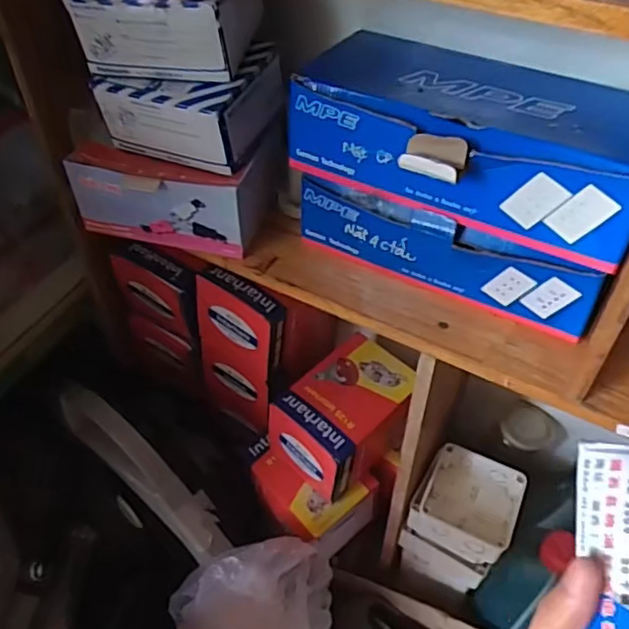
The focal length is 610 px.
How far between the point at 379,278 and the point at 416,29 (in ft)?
0.824

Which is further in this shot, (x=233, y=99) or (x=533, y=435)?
(x=533, y=435)

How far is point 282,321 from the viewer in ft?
2.417

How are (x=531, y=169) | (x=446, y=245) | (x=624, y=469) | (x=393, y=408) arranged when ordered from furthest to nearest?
1. (x=393, y=408)
2. (x=446, y=245)
3. (x=531, y=169)
4. (x=624, y=469)

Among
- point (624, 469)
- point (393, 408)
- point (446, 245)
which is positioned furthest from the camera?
point (393, 408)

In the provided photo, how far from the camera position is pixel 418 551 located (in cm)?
86.9

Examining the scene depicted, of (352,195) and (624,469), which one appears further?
(352,195)

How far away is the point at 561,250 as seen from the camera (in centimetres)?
49.2

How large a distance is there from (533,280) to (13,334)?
0.731 metres

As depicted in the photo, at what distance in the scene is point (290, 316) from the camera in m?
0.747

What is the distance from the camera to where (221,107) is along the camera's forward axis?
553mm

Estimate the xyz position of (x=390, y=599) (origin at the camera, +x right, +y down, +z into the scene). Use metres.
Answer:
(0.109, 0.412, 0.888)

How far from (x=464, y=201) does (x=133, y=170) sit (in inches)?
12.94

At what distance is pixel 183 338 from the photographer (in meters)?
0.841

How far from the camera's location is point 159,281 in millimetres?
779

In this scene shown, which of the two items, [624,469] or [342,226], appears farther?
[342,226]

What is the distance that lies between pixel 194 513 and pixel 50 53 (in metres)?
0.557

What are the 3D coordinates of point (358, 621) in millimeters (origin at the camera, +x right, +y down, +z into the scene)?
(63, 437, 875)

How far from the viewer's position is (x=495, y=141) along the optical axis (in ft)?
1.526

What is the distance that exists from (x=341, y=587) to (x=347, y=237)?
538 millimetres

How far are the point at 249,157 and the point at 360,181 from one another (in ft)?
0.400

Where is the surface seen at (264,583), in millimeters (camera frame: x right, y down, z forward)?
(-59, 316, 722)

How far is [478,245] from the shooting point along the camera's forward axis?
0.528m
